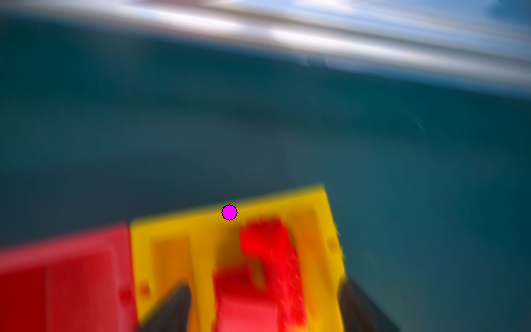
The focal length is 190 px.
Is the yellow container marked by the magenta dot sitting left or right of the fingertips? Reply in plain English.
Left!

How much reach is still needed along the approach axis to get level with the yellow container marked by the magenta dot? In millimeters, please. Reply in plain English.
Approx. 32 mm.

